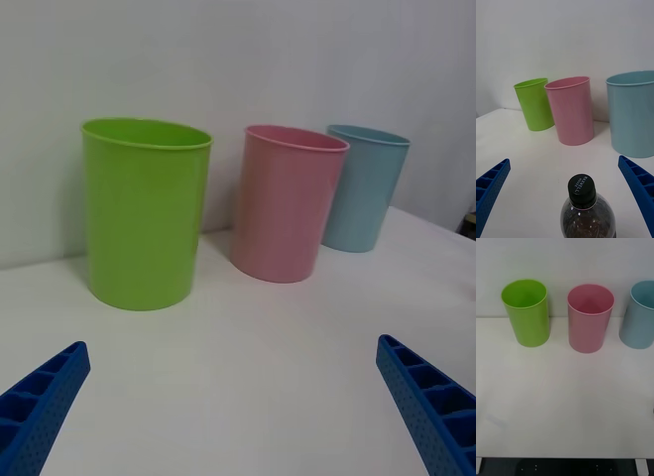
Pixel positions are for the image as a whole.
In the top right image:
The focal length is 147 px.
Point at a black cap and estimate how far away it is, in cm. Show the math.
Pixel: (582, 189)
Opposite edges: (569, 193), (595, 189)
Apparent size = √((595 − 569)² + (193 − 189)²) = 26 px
Real size ≈ 2.9 cm
Distance from the camera = focal length × real size / apparent size = 147 × 2.9 / 26 = 16.4 cm
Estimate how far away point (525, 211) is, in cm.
33.9
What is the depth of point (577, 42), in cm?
57.4
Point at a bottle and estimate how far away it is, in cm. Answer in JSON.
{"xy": [587, 218], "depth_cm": 15.9}
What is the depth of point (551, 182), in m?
0.404
